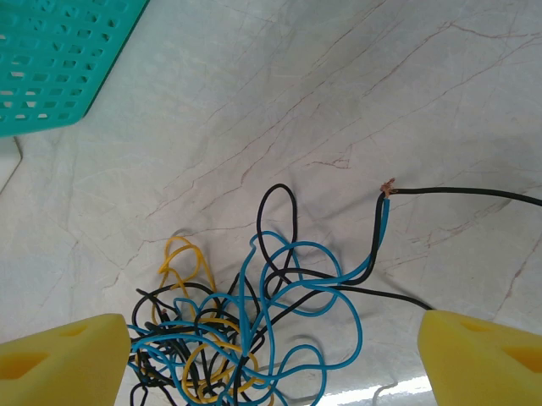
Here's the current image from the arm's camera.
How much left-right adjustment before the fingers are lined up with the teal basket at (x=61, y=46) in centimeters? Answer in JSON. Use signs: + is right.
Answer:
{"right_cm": -11.2}
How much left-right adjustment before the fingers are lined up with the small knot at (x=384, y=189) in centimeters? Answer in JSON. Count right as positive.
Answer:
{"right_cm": 4.5}
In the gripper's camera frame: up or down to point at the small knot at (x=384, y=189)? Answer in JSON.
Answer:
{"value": "up"}
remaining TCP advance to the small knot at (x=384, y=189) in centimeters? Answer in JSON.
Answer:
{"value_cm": 5.4}
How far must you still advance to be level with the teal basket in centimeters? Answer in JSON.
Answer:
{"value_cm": 12.8}
